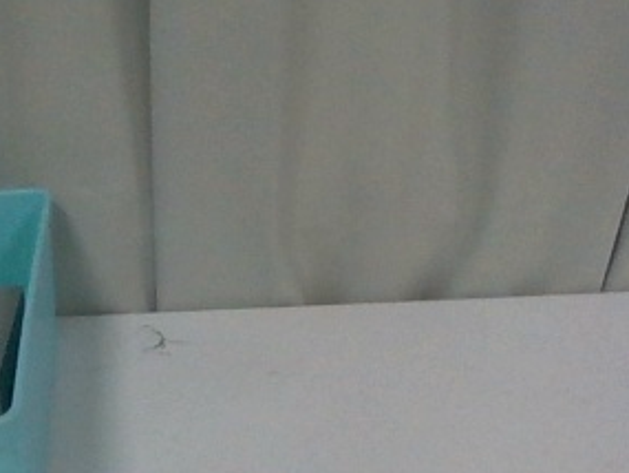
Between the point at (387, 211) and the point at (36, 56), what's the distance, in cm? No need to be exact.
25 cm.

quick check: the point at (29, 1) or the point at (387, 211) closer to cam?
The point at (29, 1).

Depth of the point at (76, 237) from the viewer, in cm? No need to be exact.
58 cm.

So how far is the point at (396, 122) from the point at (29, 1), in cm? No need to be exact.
24 cm.

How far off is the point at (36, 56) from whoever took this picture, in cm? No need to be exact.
51 cm.

